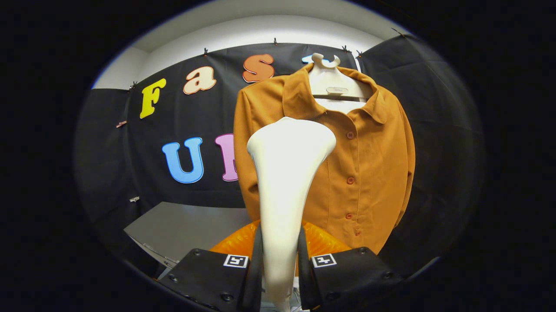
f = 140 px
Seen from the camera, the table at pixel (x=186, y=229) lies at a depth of 31.8 centimeters.
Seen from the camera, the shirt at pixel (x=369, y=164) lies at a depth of 25.9 centimeters.
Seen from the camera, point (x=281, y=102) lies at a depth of 25.3 centimeters.
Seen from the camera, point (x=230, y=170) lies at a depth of 83.0 centimeters.
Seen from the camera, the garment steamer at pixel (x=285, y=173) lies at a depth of 11.6 centimeters.
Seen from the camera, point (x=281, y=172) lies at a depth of 11.6 centimeters.
